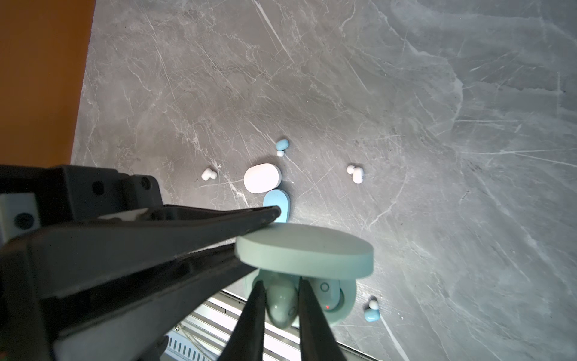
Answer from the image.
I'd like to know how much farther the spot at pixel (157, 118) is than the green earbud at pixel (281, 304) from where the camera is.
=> 322 millimeters.
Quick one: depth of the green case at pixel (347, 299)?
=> 101 millimeters.
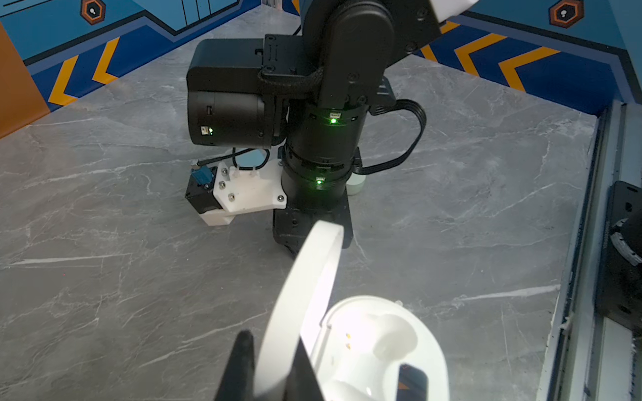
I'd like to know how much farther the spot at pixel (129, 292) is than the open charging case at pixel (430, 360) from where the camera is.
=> 218 millimeters.
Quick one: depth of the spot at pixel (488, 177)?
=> 489 millimeters.
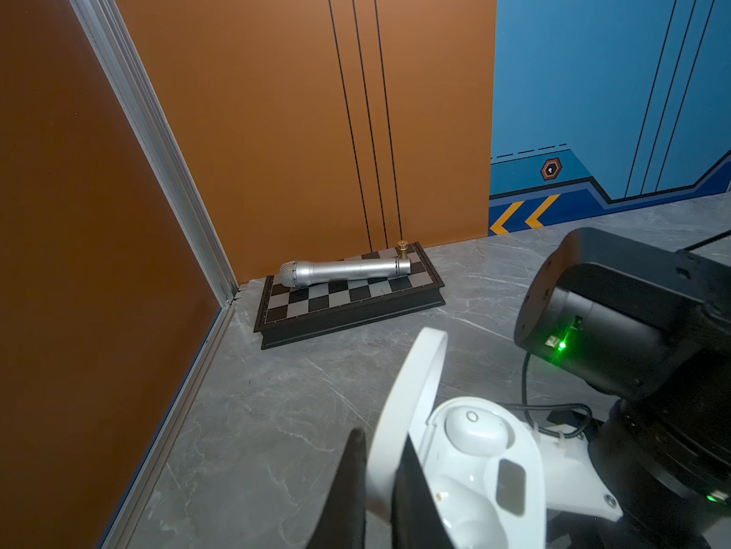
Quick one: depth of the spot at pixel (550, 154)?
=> 625 millimeters.
